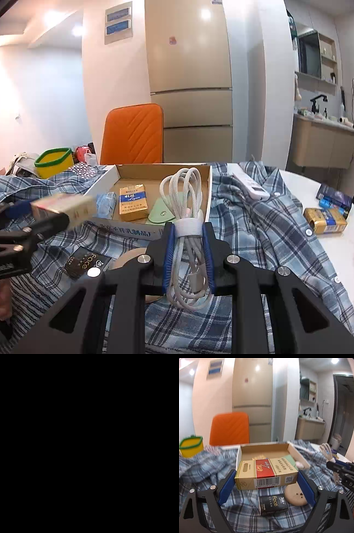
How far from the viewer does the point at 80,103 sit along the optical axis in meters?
2.773

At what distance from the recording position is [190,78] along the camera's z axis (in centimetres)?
90.1

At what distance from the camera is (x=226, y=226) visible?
0.250 meters

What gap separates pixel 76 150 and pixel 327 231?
3.280 m

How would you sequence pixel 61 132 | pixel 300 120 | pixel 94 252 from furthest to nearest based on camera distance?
pixel 61 132, pixel 300 120, pixel 94 252

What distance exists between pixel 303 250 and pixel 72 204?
0.918 ft

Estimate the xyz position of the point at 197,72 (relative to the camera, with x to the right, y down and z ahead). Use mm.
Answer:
(113, -641, 876)

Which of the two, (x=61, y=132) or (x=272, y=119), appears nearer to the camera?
(x=272, y=119)

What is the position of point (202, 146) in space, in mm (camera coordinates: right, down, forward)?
(165, -200, 1100)

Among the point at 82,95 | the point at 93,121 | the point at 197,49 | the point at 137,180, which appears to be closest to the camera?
the point at 137,180

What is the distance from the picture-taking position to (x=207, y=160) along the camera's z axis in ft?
3.738

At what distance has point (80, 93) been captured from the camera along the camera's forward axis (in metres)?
2.709

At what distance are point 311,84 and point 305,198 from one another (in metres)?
1.655

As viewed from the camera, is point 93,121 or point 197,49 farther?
point 93,121

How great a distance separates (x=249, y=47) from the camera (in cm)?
103.1

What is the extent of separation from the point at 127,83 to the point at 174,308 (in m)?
1.729

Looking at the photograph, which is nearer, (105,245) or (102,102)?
(105,245)

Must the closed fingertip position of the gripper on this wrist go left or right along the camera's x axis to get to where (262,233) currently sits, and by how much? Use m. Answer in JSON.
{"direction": "right", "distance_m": 0.116}

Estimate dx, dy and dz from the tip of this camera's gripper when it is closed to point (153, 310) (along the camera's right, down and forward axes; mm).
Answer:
(-38, 106, 13)

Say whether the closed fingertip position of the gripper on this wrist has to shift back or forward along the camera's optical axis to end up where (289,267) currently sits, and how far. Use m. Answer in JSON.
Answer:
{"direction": "forward", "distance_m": 0.022}

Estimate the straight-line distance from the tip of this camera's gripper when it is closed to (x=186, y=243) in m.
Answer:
0.016

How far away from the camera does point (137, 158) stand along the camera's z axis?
707 mm

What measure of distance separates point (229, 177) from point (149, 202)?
180 millimetres

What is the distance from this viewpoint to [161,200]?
31.2 cm

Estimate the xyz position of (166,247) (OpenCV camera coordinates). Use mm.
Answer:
(-6, 41, 91)

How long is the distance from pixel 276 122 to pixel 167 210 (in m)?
1.115

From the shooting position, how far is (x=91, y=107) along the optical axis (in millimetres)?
1566
